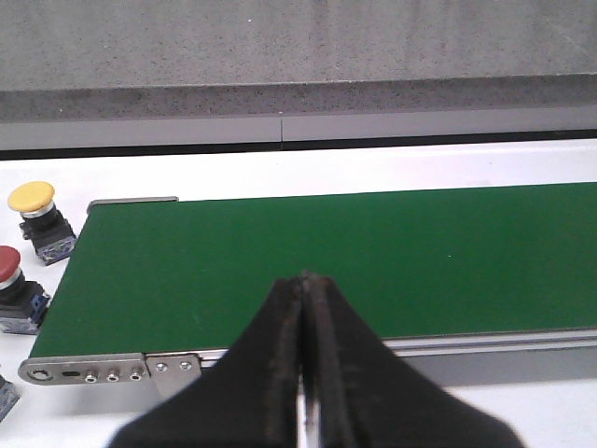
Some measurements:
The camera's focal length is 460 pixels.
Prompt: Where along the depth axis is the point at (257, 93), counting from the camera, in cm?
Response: Depth: 52.6 cm.

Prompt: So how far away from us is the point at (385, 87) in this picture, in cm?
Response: The point at (385, 87) sits about 52.8 cm away.

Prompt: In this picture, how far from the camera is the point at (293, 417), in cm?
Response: Its depth is about 6.7 cm.

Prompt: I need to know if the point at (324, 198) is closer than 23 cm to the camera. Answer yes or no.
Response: no

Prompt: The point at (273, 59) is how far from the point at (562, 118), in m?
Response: They're about 0.369 m apart.

